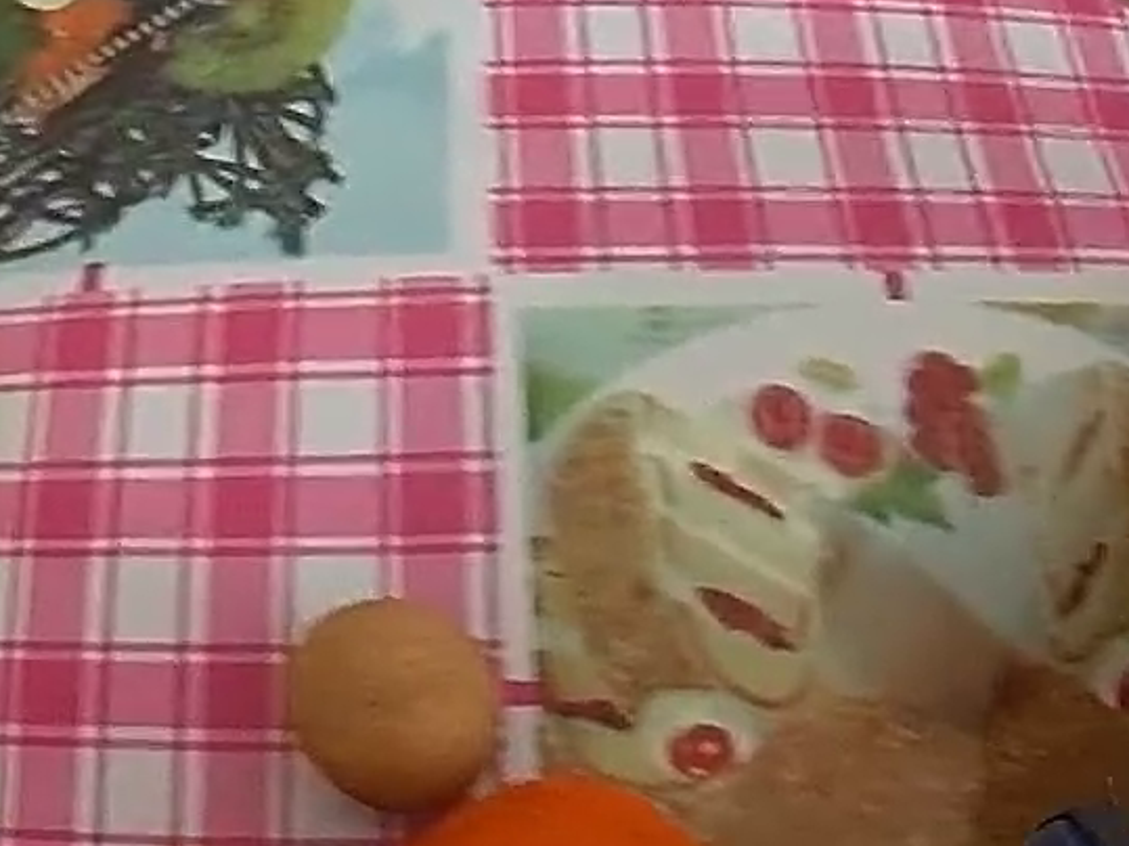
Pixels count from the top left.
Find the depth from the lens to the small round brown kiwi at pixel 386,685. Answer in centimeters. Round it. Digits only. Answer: 14
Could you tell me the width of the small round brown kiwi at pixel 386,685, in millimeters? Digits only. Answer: 25
